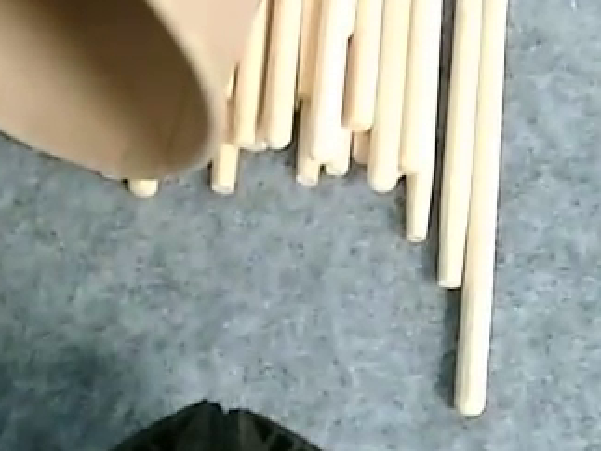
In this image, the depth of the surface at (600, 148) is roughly 18 centimeters.
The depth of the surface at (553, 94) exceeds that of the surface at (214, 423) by 6 centimeters.
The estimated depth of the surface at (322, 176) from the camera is 16 centimeters.
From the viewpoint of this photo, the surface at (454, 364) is 16 centimeters away.
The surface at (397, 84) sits 16 centimeters from the camera.
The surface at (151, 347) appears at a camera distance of 15 centimeters.
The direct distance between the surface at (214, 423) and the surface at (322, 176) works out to 6 centimeters.
